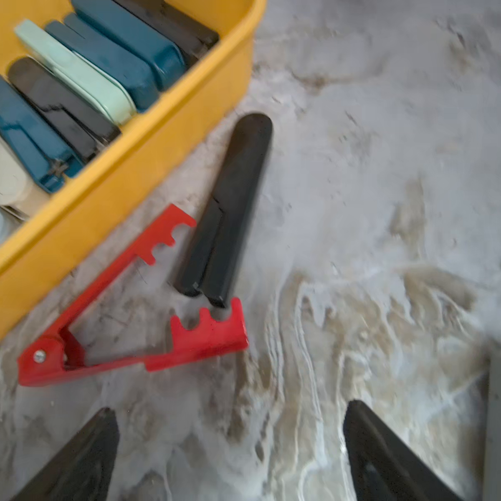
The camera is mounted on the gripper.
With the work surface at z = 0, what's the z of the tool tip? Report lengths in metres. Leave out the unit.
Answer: 0.088
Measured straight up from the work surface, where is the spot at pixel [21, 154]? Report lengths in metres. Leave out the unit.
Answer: 0.029
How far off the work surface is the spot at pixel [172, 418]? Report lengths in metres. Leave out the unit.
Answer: 0.000
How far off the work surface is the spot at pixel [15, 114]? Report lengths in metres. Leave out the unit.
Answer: 0.031
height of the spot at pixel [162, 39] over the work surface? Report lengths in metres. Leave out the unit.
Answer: 0.035
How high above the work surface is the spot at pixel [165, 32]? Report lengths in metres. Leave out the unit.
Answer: 0.032
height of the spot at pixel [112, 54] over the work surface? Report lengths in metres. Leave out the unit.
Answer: 0.032
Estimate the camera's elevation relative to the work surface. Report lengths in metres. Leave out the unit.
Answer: 0.194
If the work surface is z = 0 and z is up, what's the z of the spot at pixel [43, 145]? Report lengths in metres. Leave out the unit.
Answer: 0.031
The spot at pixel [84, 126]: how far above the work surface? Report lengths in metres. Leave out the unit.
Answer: 0.030
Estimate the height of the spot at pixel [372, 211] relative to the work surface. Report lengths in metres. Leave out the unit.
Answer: 0.000
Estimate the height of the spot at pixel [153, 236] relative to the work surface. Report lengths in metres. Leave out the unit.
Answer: 0.020
